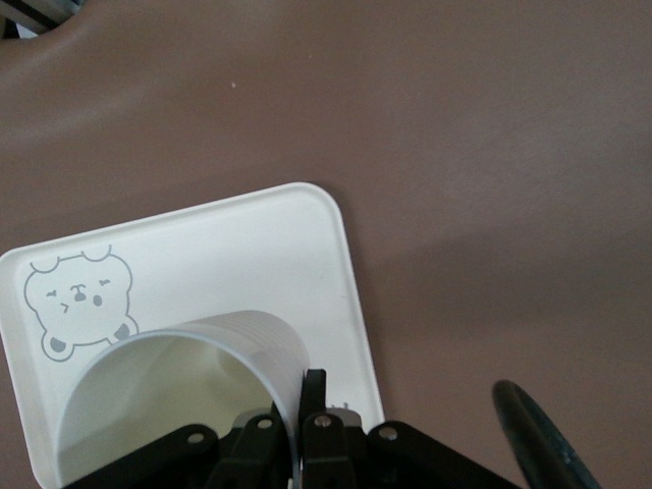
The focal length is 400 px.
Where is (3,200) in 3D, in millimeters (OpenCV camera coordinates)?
(-284, -40, 342)

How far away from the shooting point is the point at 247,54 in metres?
0.309

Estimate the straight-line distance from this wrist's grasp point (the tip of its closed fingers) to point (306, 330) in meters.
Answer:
0.149

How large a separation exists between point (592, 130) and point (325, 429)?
0.289m

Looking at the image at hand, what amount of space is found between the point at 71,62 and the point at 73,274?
17.8cm

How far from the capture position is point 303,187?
301 millimetres

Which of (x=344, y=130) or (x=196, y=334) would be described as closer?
(x=196, y=334)

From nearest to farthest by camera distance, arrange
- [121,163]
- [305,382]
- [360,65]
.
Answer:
[305,382] → [360,65] → [121,163]

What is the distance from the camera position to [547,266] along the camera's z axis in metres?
0.291

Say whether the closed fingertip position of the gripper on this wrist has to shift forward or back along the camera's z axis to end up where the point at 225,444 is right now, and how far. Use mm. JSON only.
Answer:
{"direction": "back", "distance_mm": 50}

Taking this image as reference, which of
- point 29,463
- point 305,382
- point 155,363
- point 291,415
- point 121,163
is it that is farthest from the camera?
point 29,463

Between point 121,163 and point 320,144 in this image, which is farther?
point 121,163

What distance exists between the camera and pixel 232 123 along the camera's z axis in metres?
0.313

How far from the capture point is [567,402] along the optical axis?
294mm

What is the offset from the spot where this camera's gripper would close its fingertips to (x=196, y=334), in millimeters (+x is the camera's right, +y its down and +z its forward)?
(-36, -29, -25)

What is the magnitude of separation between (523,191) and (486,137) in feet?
0.158

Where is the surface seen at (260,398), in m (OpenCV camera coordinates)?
(-0.035, 0.078, 0.200)

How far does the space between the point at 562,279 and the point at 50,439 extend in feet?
1.469

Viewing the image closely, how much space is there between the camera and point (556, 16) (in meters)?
0.280

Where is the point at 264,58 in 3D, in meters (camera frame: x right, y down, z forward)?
(-0.050, -0.147, 0.307)

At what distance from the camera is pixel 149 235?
1.065ft

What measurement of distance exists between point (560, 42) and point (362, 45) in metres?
0.143

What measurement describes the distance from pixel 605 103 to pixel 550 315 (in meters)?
0.158

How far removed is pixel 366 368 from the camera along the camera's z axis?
308 mm

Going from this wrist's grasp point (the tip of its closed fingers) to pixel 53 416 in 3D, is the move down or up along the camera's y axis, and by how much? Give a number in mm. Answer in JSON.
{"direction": "down", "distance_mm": 91}

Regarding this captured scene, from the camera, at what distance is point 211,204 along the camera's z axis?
1.009 feet
